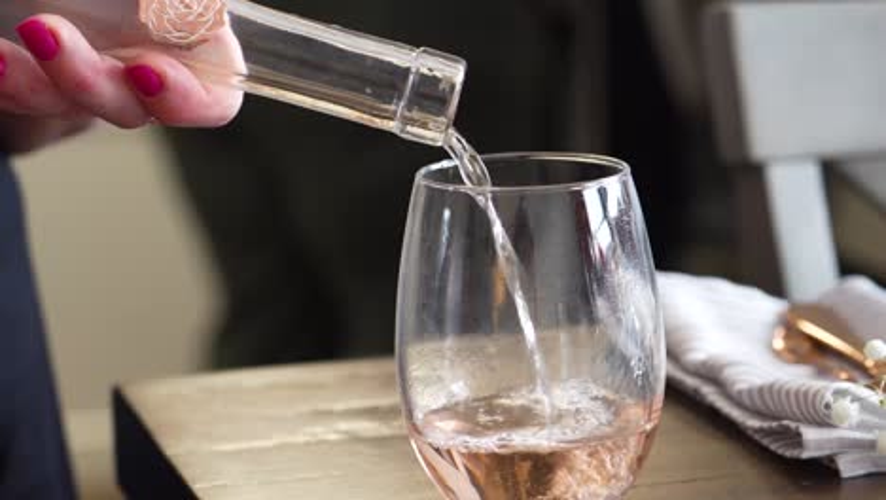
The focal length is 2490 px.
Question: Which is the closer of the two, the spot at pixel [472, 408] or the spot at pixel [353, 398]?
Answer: The spot at pixel [472, 408]

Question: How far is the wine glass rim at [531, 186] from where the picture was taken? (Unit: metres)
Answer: 0.873 meters

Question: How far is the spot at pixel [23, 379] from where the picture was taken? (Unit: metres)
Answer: 1.210 meters

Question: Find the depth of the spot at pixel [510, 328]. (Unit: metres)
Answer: 0.821 meters

